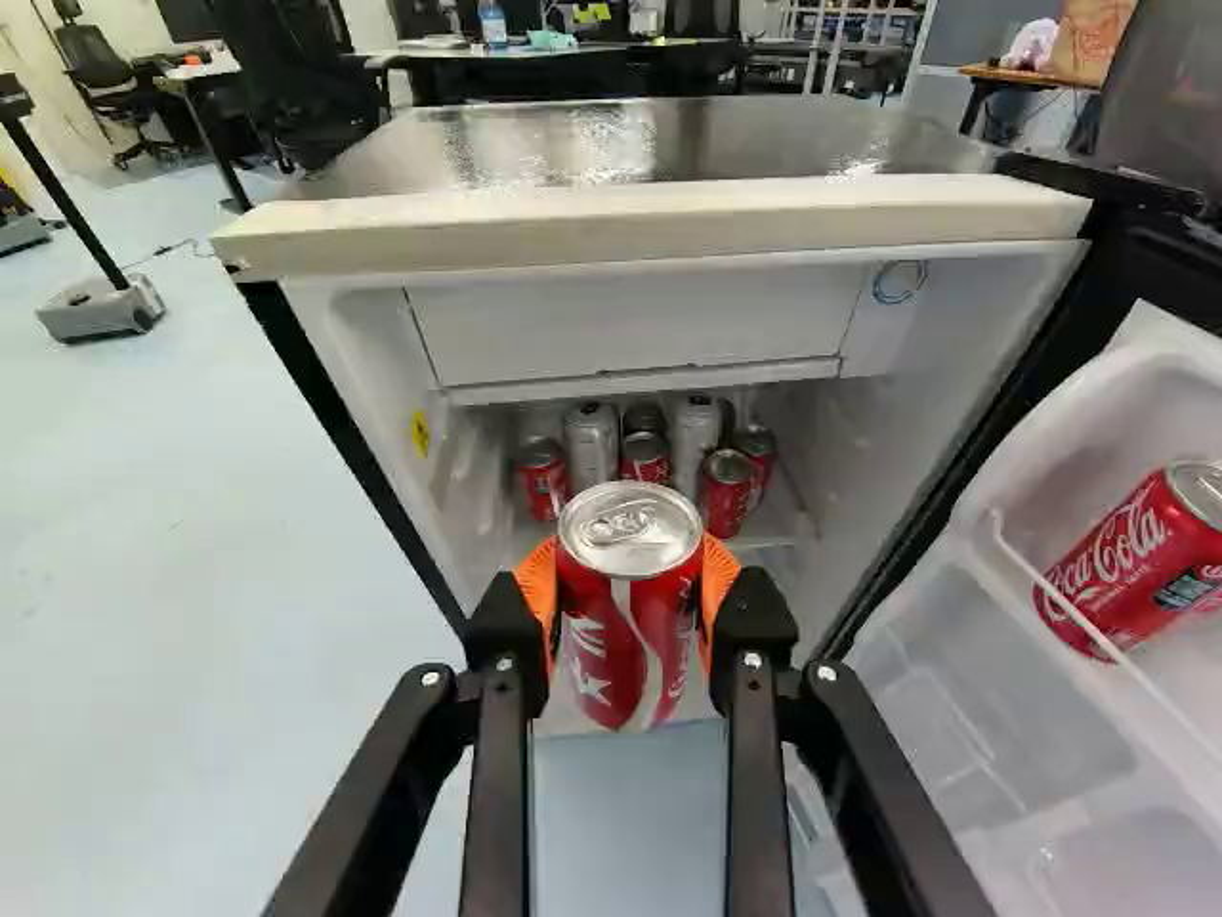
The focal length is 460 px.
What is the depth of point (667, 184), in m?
0.23
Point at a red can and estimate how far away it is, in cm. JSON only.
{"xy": [631, 652], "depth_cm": 18.3}
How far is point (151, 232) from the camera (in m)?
2.75
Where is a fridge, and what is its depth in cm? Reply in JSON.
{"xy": [659, 218], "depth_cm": 21.2}
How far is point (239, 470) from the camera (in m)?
1.24
